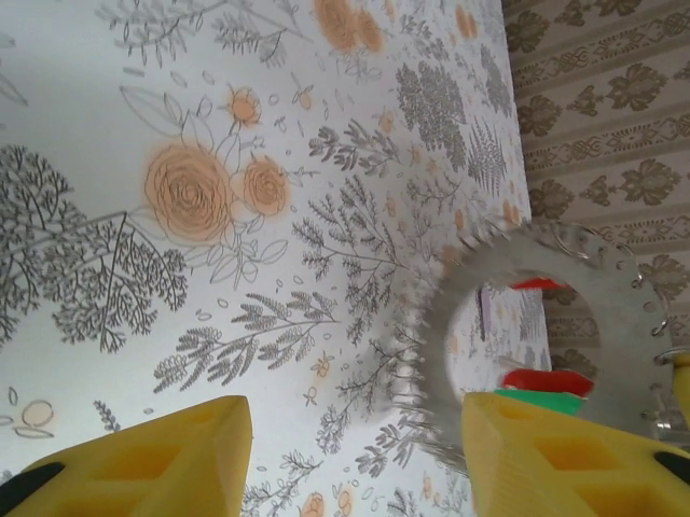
Prompt: Estimate depth: the spot at pixel column 317, row 208.
Response: Roughly 0.23 metres from the viewpoint.

Prompt: In terms of depth, which comes first from the camera: the spot at pixel column 605, row 93 or the spot at pixel column 496, row 462?
Response: The spot at pixel column 496, row 462 is closer.

Prompt: Depth of the spot at pixel column 431, row 177 minus depth of the spot at pixel column 367, row 98?
Response: I'd say 0.07 metres.

Prompt: Tell me how far it is between the spot at pixel column 367, row 98 and the spot at pixel column 386, row 51.
Response: About 0.06 metres apart.

Prompt: Which is nearer to the camera, would you say: the spot at pixel column 111, row 256 or the spot at pixel column 386, row 51?
Response: The spot at pixel column 111, row 256, by the look of it.

